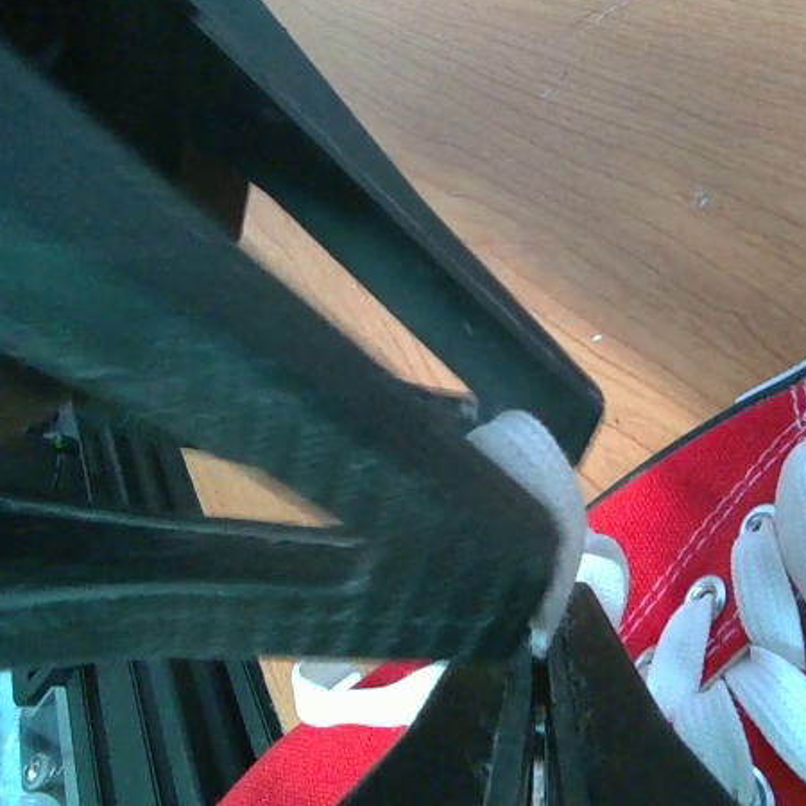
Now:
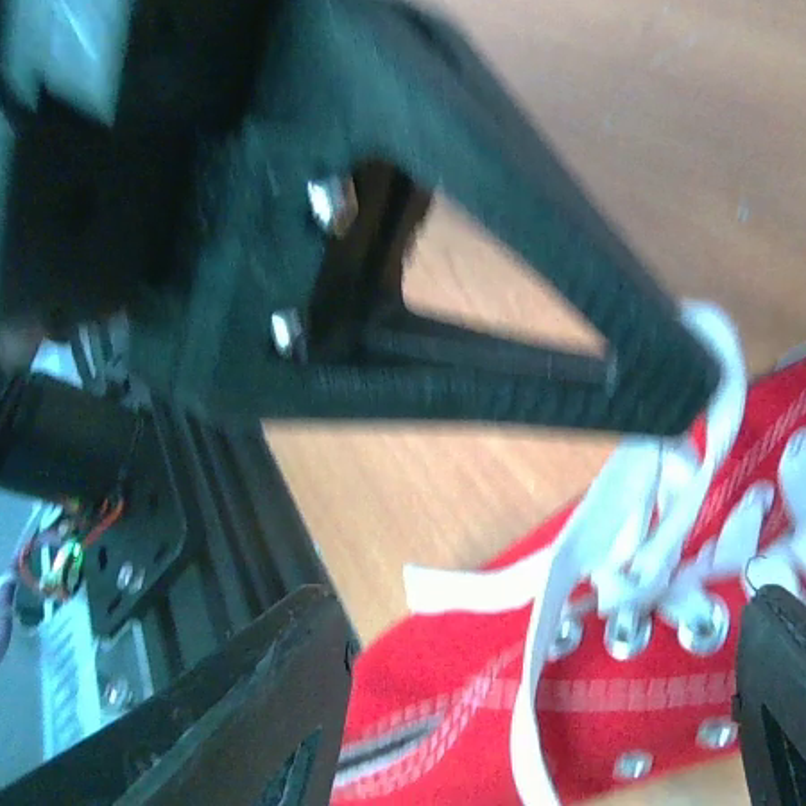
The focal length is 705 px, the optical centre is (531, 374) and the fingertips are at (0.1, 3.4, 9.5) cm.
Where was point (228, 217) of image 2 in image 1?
out of view
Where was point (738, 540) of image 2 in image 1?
[678, 661]
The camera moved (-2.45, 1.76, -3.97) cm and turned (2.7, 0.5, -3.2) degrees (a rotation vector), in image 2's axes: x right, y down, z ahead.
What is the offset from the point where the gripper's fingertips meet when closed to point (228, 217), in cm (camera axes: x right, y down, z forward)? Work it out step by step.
Match in image 1: out of view, so can't triangulate
Estimated depth ≈ 9.3 cm
Right of the camera = (x - centre x) · depth / focal length = (228 - 531) · 9.3 / 705 = -4.0 cm
Down from the camera = (y - centre y) · depth / focal length = (217 - 374) · 9.3 / 705 = -2.1 cm
Offset = (right, down, depth) - fingertips = (-4.0, -2.1, 9.3) - (0.1, 3.4, 9.5) = (-4.1, -5.5, -0.2) cm
If I closed now, would that point be between the fingertips? no
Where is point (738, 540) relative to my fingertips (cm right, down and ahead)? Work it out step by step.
Match in image 1: (678, 661)
Lens distortion: small
Without the rotation = (678, 661) rotated by (-2.7, -0.5, 3.2) degrees = (657, 708)
Parallax in y = 708 - 540 = 168 px
Pixels from centre = 708 - 374 = 334 px
Depth = (focal length · move down - pixels from centre · move ahead) / parallax = (705 · 1.76 - 334 · (-3.97)) / 168 = (1240.8 - (-1325.98)) / 168 = 2566.78 / 168 = 15.3 cm
Right of the camera = (x - centre x) · depth / focal length = (738 - 531) · 15.3 / 705 = 4.5 cm
Down from the camera = (y - centre y) · depth / focal length = (540 - 374) · 15.3 / 705 = 3.6 cm
Offset = (right, down, depth) - fingertips = (4.5, 3.6, 15.3) - (0.1, 3.4, 9.5) = (4.4, 0.2, 5.8) cm
If I closed now, would that point be between the fingertips? no
